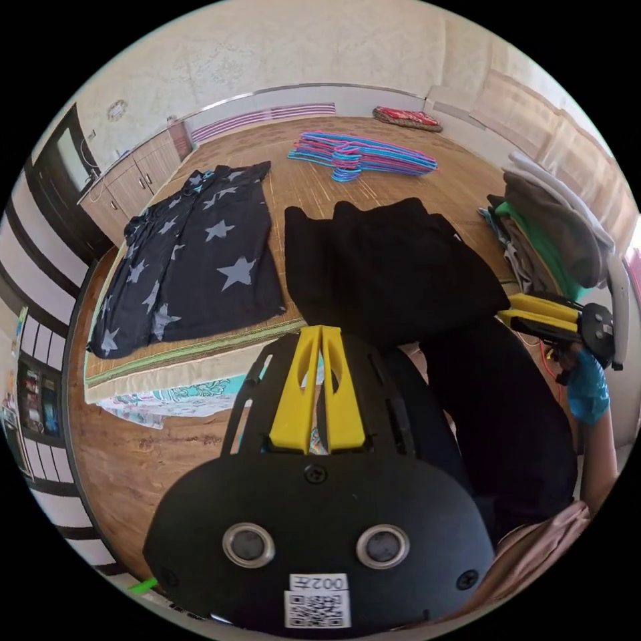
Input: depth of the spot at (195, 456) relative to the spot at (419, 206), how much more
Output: approx. 30.5 centimetres
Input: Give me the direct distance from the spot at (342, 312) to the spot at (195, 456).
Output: approx. 83.4 centimetres
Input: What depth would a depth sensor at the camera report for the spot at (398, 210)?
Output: approx. 24.2 centimetres
